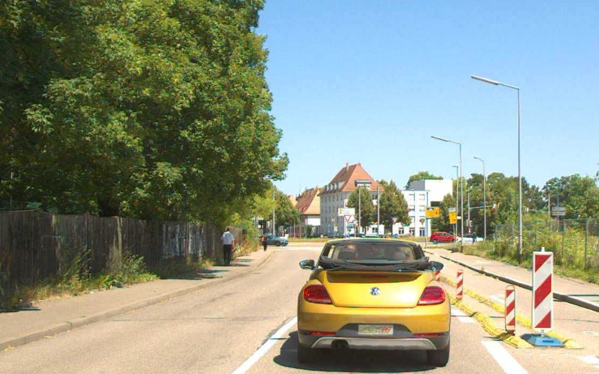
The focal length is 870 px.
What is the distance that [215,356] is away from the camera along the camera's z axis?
11038mm

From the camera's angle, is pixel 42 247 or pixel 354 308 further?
pixel 42 247

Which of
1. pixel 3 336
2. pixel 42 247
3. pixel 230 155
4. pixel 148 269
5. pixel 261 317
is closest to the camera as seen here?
pixel 3 336

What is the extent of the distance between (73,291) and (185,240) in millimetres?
16116

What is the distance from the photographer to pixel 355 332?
8.97m

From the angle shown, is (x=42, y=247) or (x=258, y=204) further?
(x=258, y=204)

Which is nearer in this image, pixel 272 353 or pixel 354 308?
pixel 354 308

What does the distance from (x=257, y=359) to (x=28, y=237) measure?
11.5 meters

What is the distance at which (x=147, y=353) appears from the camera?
11.6 meters

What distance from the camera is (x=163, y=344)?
40.8ft

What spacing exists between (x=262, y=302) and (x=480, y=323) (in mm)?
6860

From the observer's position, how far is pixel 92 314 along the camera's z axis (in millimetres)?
16920

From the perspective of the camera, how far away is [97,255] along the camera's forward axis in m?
25.5

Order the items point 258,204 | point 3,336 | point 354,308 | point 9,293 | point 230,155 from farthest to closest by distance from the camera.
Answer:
point 258,204 → point 230,155 → point 9,293 → point 3,336 → point 354,308

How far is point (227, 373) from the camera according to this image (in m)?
9.50

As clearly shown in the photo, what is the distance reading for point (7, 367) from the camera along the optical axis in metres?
10.9

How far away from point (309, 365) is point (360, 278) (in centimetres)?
110

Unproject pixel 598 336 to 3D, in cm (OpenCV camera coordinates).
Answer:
(471, 224, 1329)

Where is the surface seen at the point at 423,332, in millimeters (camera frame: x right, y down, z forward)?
(1297, 1455, 8963)

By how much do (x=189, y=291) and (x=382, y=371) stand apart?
1561 cm

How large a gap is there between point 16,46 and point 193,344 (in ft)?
25.9

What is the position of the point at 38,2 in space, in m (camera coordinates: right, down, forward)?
(-4.17, -2.81, 14.40)

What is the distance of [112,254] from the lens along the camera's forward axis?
88.4 ft
